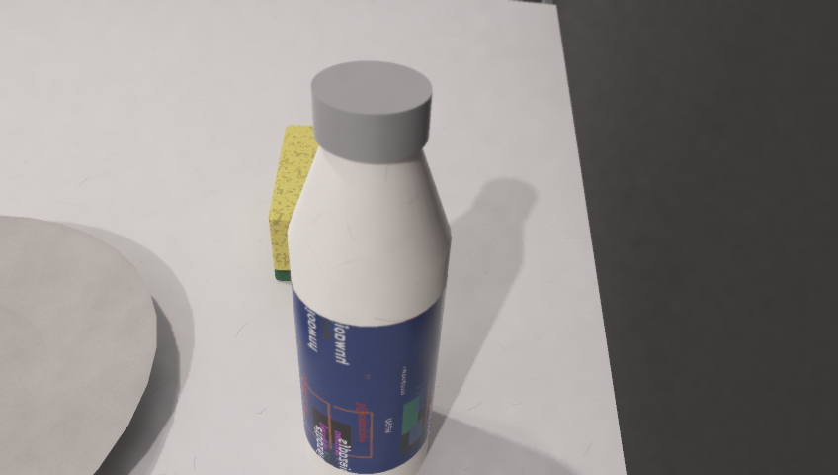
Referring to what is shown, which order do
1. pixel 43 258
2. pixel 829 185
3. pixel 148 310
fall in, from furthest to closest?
pixel 43 258, pixel 148 310, pixel 829 185

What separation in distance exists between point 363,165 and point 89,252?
20.5cm

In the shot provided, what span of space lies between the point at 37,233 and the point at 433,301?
229 mm

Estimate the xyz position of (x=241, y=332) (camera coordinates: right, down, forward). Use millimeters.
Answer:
(-81, 43, 291)

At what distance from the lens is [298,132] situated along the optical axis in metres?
0.354

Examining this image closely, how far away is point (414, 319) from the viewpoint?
18.1 cm

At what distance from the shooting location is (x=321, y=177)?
0.538 ft

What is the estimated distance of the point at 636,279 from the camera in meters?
0.263

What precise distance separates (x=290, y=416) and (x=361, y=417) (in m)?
0.066

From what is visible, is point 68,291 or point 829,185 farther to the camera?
point 68,291

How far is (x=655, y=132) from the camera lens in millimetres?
261

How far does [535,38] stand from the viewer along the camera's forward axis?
0.596 m

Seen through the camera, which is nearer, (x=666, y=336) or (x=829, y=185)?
(x=829, y=185)

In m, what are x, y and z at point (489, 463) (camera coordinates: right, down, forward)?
(0.027, 0.087, 0.246)

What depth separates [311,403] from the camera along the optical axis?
0.692 feet

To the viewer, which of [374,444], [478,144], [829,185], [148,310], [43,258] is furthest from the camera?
[478,144]

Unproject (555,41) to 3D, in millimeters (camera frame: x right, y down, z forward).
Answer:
(127, -182, 593)

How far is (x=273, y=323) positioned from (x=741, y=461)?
0.203m

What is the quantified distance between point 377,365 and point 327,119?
0.076 m

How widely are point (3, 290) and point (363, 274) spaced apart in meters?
0.218

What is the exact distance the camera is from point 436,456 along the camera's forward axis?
0.810 feet

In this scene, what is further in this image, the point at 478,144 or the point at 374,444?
the point at 478,144

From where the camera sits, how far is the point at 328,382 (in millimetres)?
196
